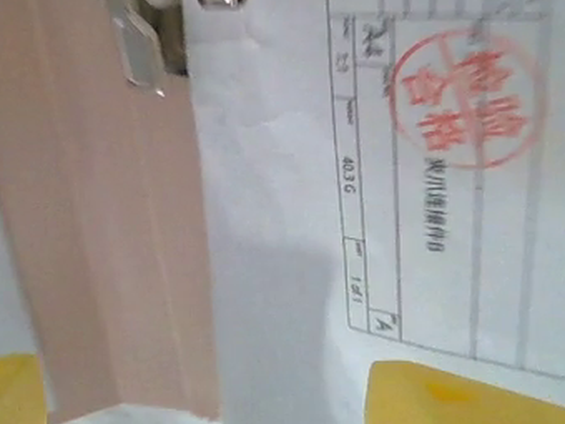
Query: Does dragging the red stamp located at (464,107) rightward take it away from the middle of the image?
Result: yes
Query: If the camera were level and pointing due north, would the red stamp located at (464,107) be toward the west or east?
Result: east
